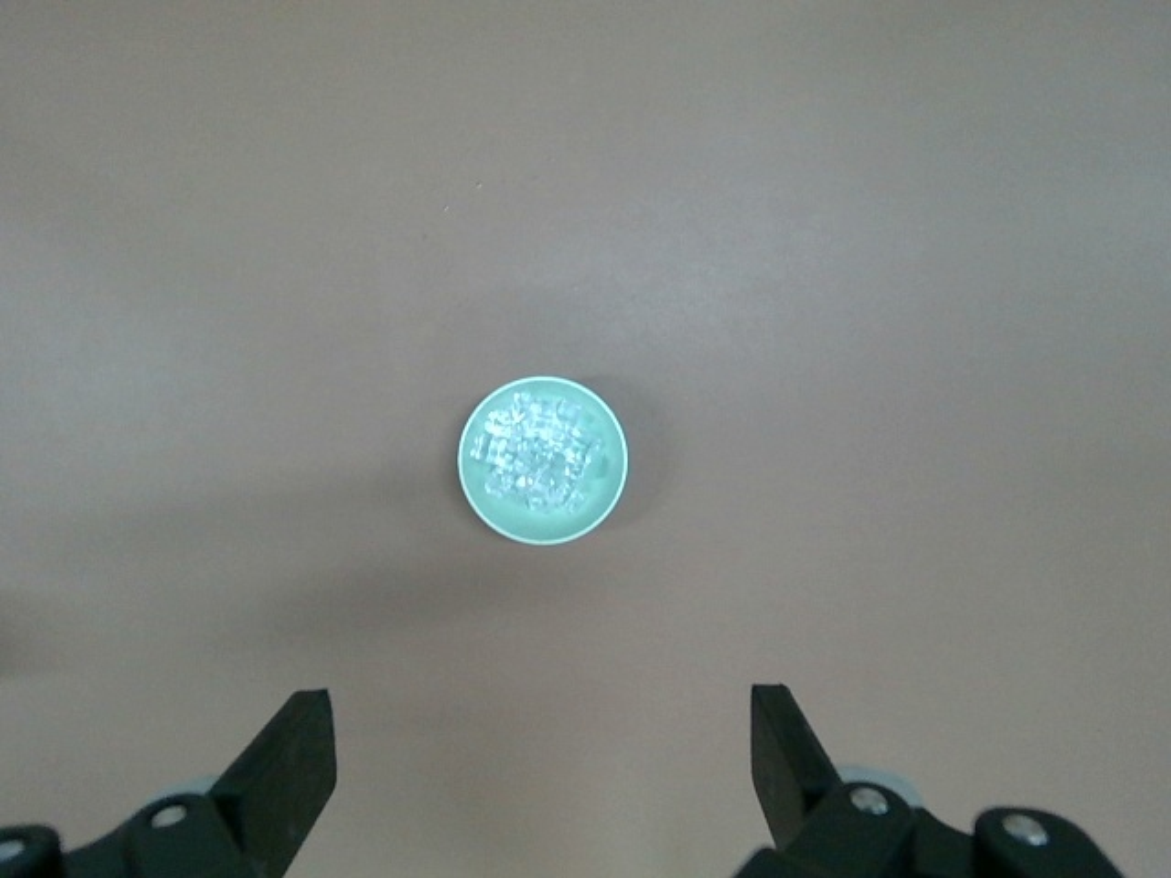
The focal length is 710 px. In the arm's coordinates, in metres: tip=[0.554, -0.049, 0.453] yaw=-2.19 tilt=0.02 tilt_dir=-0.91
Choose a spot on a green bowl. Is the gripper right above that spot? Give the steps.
Green bowl: pixel (604, 480)
Going straight down, the gripper lands at: (568, 464)
Offset right in the image ≈ 0.030 m
Offset up in the image ≈ -0.012 m
Image right, in the arm's axes = (cos(yaw), sin(yaw)) = (cos(-2.19), sin(-2.19)) = (-0.580, -0.814)
Image up, in the arm's axes = (-sin(yaw), cos(yaw)) = (0.814, -0.580)
Move = offset right × image right + offset up × image up = 0.030 × (-0.580, -0.814) + (-0.012) × (0.814, -0.580) = (-0.027, -0.017) m
Target = tip + move = (0.554, -0.049) + (-0.027, -0.017) = (0.527, -0.066) m
Distance to move = √((-0.027)² + (-0.017)²) = 0.032 m
Lined up (within 0.02 m)? 0.032 ≥ 0.02, so no
